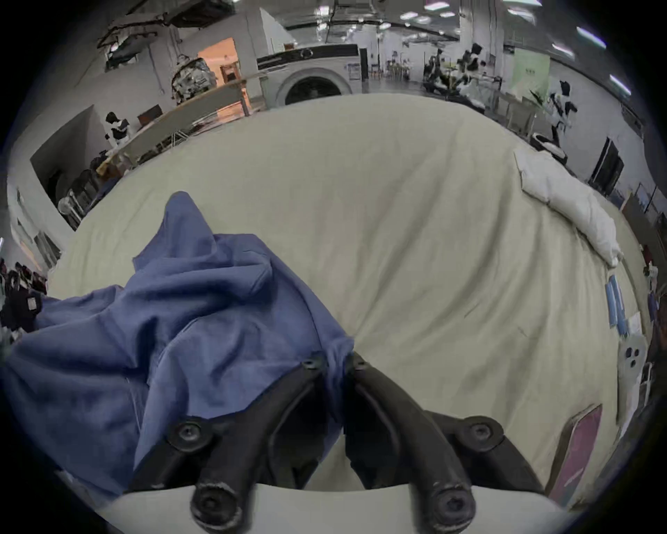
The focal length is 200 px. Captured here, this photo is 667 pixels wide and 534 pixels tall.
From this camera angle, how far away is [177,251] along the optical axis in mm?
222

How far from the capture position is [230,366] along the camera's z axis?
15.6 cm

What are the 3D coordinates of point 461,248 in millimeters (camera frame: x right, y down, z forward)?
(109, -16, 146)

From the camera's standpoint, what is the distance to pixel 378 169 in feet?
0.707

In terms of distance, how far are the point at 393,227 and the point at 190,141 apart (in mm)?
791

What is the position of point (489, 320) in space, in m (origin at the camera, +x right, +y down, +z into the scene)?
(0.113, 0.039, 0.111)

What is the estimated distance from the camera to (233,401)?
0.137 metres

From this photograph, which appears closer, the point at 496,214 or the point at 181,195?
the point at 496,214

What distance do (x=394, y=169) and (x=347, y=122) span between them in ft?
0.677

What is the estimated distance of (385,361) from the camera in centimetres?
11.1

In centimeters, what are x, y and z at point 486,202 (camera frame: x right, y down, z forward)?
(17.3, -7.4, 17.3)

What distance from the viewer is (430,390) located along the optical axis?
0.316ft

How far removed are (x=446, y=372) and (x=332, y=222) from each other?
0.149 metres

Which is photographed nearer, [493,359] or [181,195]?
[493,359]

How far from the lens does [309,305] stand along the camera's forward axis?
172mm

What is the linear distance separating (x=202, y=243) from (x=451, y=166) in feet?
1.137

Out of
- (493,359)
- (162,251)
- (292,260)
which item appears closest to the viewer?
(493,359)

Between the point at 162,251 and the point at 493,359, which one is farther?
the point at 162,251

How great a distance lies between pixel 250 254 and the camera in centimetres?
20.4

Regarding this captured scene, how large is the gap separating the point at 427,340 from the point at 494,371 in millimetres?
58

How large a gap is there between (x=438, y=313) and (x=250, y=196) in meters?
0.227

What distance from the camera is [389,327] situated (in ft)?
0.402

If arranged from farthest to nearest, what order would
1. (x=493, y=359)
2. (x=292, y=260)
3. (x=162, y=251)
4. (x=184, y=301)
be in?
(x=162, y=251) > (x=184, y=301) > (x=292, y=260) > (x=493, y=359)
